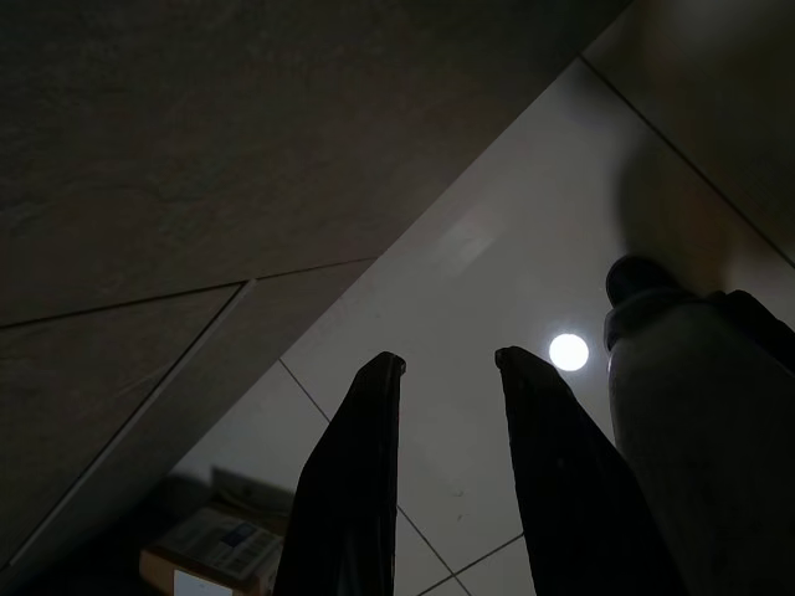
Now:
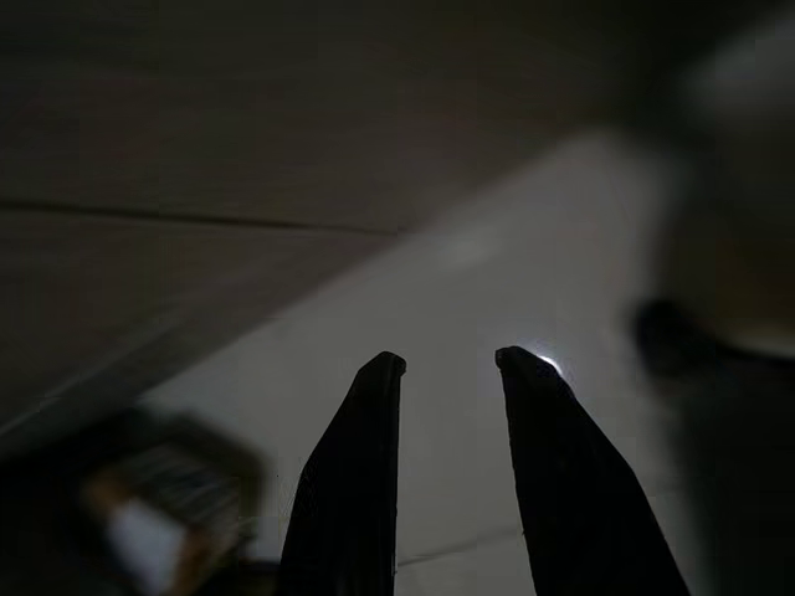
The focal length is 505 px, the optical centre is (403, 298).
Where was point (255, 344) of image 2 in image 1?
[264, 393]
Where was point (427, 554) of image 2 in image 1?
[474, 558]
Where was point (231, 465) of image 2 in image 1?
[270, 513]
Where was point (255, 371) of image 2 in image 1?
[270, 419]
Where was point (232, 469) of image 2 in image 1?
[271, 518]
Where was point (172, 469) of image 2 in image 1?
[213, 531]
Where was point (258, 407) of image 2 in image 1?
[282, 453]
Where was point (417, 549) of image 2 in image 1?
[464, 555]
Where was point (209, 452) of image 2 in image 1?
[246, 506]
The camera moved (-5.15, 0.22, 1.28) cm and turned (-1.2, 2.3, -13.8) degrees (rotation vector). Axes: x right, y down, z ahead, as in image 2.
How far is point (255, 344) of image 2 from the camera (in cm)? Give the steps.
Match in image 1: (264, 393)
Lens distortion: small
With the camera's turn undone = (264, 393) rotated by (1.2, -2.3, 13.8) degrees = (225, 345)
Disparity in x = 225 − 255 = -30 px
Pixels from centre = 225 − 403 = -178 px
Depth = (focal length × move right − pixels from centre × move ahead) / disparity = (505 × (-5.15) − (-178) × 1.28) / (-30) = (-2600.75 − (-227.84)) / (-30) = -2372.91 / (-30) = 79.1 cm
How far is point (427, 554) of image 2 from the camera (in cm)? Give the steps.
Match in image 1: (474, 558)
Lens distortion: small
With the camera's turn undone = (474, 558) rotated by (1.2, -2.3, 13.8) degrees = (391, 551)
Disparity in x = 391 − 427 = -36 px
Pixels from centre = 391 − 403 = -12 px
Depth = (focal length × move right − pixels from centre × move ahead) / disparity = (505 × (-5.15) − (-12) × 1.28) / (-36) = (-2600.75 − (-15.36)) / (-36) = -2585.39 / (-36) = 71.8 cm
